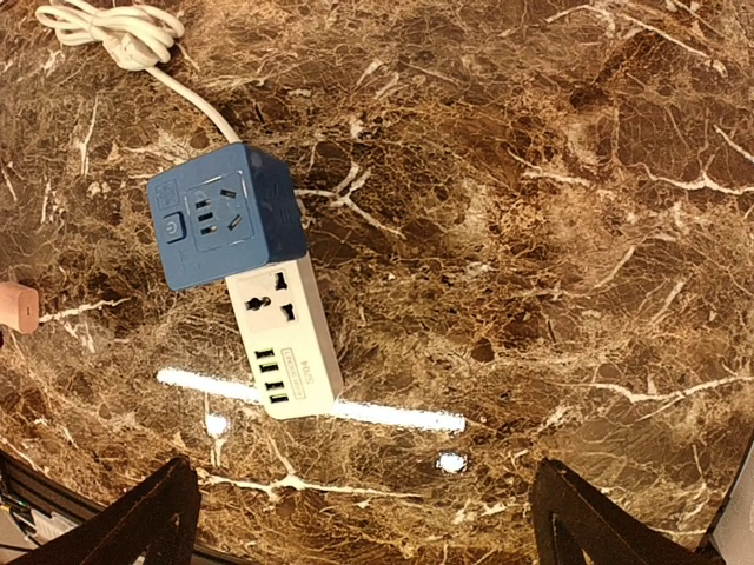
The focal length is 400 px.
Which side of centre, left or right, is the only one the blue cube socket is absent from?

right

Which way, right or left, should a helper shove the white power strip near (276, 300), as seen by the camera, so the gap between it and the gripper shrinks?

right

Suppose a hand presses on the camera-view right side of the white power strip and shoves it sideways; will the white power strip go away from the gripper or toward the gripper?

away from the gripper

